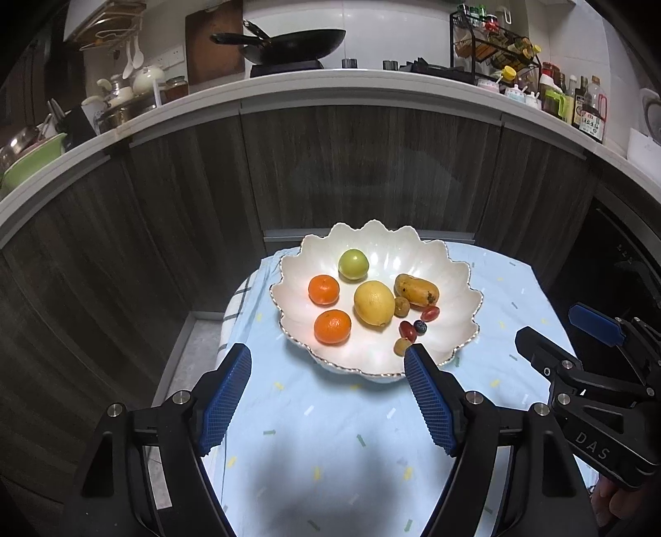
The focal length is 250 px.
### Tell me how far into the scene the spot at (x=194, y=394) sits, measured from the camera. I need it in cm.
It's about 7.4 centimeters away.

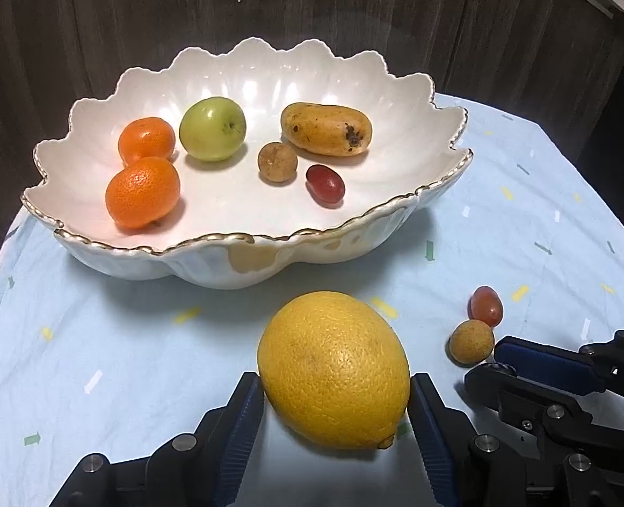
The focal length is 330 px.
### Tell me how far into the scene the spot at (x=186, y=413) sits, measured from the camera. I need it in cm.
It's about 12.5 centimeters away.

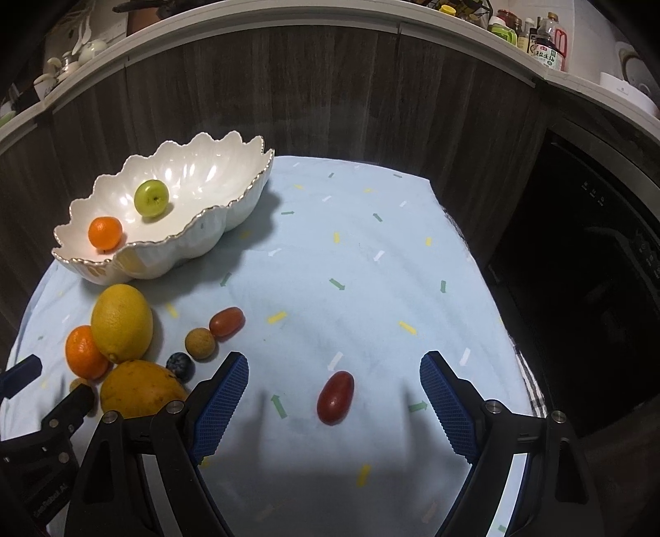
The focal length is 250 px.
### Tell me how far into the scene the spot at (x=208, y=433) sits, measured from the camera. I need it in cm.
It's about 6.8 centimeters away.

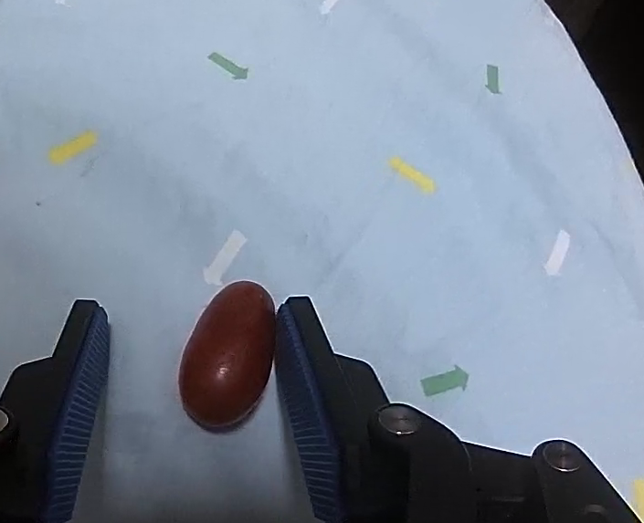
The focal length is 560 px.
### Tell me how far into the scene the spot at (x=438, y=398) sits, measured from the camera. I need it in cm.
It's about 13.3 centimeters away.

